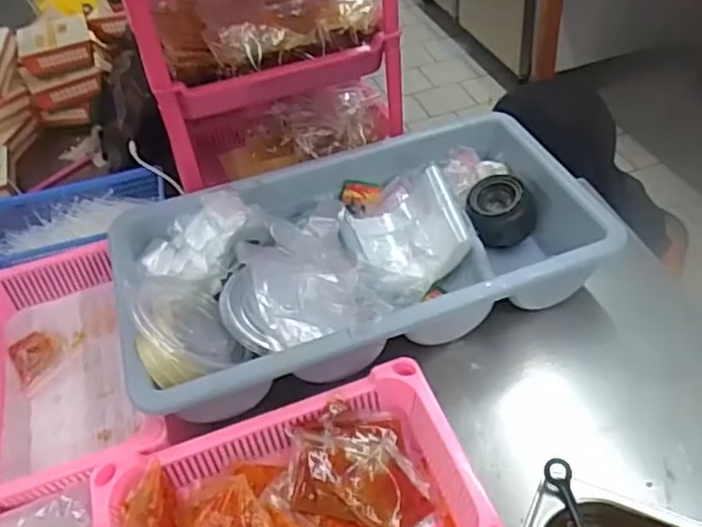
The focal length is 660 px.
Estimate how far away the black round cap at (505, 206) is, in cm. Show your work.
Edges: (501, 174), (501, 248)
Actual span ≈ 8.6 cm
Span in the image = 248 − 174 = 74 px
Depth = focal length × actual span ÷ span in the image = 660 × 8.6 ÷ 74 = 76.7 cm
